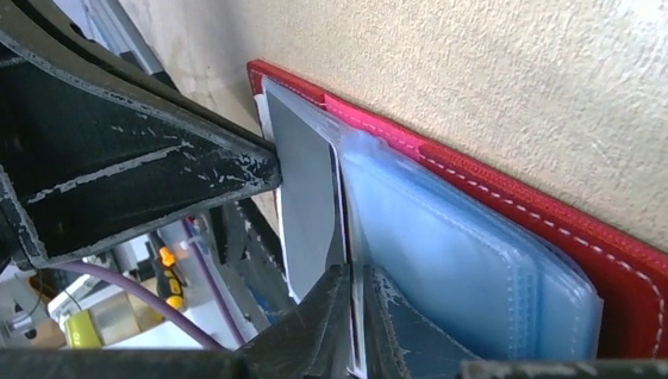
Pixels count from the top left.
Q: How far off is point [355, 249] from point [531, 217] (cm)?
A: About 6.5 centimetres.
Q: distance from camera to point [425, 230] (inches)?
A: Its depth is about 4.3 inches.
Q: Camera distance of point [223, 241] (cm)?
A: Approximately 34.4 centimetres.
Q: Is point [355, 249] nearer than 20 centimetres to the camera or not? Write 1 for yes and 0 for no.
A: 1
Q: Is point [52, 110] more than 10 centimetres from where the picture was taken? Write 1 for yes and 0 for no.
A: 1
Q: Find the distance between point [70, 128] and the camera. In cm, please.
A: 16.4 centimetres or so.
